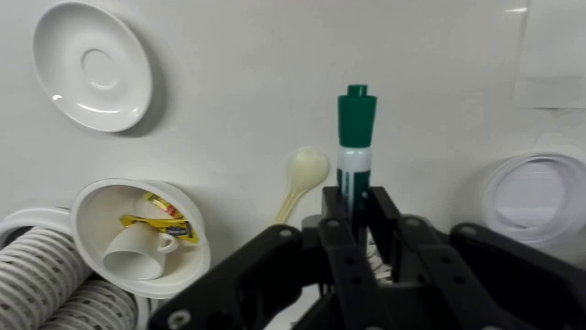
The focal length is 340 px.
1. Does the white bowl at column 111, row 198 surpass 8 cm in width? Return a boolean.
true
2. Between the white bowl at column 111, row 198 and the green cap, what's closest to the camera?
green cap
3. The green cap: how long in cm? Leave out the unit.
3
